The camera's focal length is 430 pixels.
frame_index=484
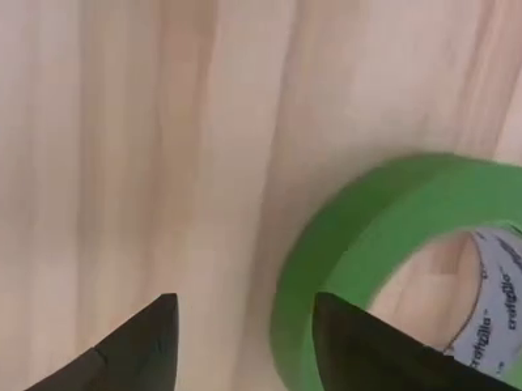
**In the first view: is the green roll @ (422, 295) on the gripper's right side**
Yes

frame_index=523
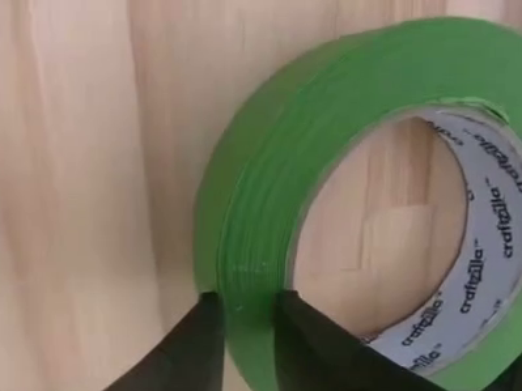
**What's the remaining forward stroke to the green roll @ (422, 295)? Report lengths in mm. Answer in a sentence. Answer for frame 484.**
Measured along the approach axis, the fingertips are short of the green roll @ (422, 295) by 59 mm.

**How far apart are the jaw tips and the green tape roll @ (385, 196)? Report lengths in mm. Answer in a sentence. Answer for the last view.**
The green tape roll @ (385, 196) is located 61 mm from the end effector's fingertips.

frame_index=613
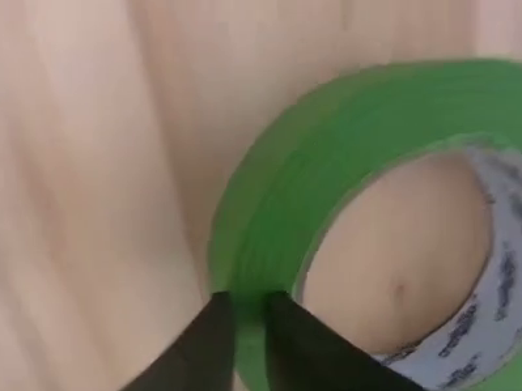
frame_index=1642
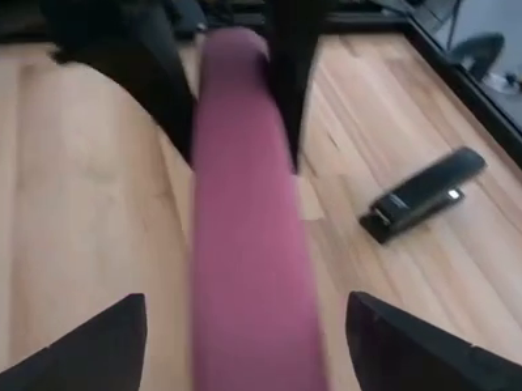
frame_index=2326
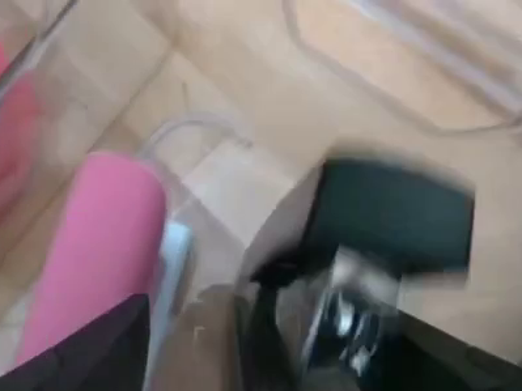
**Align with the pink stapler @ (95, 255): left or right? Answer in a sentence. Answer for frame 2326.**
Relative to the gripper, the pink stapler @ (95, 255) is on the left.

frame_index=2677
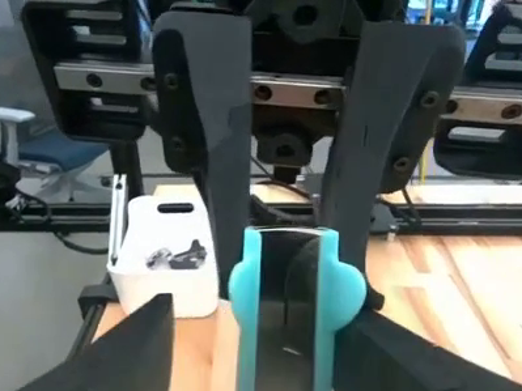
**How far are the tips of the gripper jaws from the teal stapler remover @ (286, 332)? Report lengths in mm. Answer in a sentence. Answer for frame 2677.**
Measured at the fingertips, my distance to the teal stapler remover @ (286, 332) is 17 mm.

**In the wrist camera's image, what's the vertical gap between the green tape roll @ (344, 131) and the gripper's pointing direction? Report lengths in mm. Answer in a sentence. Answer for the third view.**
In the wrist camera image, the vertical offset of the green tape roll @ (344, 131) from the gripper's pointing line is 45 mm up.

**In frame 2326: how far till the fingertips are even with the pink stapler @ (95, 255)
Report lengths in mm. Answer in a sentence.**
Projected onto the approach axis, the distance from the fingertips to the pink stapler @ (95, 255) comes to 9 mm.

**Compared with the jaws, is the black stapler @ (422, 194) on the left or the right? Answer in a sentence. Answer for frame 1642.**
Aligning the TCP with the black stapler @ (422, 194) requires a shift to the right.

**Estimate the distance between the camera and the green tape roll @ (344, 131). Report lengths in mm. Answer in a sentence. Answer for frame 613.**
In camera coordinates, the green tape roll @ (344, 131) has a depth of 92 mm.

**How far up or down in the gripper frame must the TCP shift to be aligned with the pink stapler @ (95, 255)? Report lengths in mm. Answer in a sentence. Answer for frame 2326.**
The up/down offset of the pink stapler @ (95, 255) from the tool axis, in the gripper frame, is 11 mm up.

